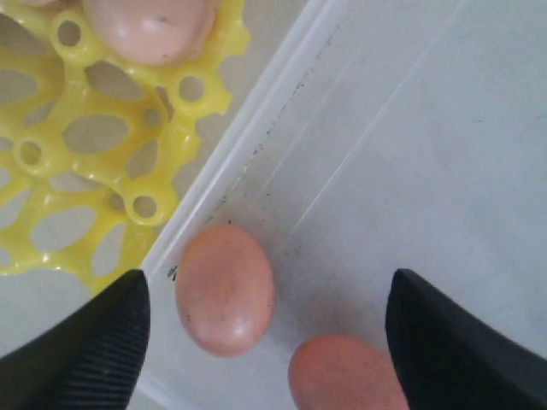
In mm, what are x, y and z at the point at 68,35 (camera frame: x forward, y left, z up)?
(161, 75, 62)

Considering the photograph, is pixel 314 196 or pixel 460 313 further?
pixel 314 196

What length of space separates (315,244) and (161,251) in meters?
0.077

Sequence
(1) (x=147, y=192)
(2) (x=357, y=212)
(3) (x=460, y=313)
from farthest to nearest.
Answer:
(2) (x=357, y=212), (1) (x=147, y=192), (3) (x=460, y=313)

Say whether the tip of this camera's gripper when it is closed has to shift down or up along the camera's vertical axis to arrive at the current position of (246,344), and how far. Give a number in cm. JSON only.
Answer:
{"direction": "down", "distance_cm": 2.6}

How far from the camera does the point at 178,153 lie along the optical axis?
0.174m

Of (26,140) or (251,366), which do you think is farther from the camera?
(251,366)

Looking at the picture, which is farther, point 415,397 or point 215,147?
point 215,147

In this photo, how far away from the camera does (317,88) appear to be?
19.1 centimetres

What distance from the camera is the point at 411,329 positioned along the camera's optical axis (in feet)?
0.340

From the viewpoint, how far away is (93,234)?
0.667 ft

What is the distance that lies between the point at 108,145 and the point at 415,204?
150mm

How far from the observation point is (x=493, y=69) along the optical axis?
0.594 ft

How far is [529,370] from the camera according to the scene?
0.240 feet

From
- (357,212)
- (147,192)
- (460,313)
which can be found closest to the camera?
(460,313)

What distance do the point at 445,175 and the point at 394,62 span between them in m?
0.055

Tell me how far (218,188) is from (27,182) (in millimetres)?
88

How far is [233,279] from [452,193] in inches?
4.16

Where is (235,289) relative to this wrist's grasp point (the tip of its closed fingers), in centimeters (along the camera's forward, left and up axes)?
(4.4, 1.2, -0.3)

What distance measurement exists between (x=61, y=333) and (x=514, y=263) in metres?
0.187

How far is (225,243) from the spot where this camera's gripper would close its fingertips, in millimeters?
56

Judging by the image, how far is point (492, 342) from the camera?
8.3cm

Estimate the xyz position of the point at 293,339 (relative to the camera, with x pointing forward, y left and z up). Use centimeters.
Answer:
(21.4, -1.2, -7.1)

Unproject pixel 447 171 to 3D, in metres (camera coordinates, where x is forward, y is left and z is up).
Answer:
(0.190, -0.080, 0.012)

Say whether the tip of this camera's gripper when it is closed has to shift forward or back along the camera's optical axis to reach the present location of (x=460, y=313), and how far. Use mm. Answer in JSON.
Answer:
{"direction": "back", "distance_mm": 26}

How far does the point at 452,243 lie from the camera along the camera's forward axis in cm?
19.6

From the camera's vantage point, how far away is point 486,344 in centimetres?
8.2
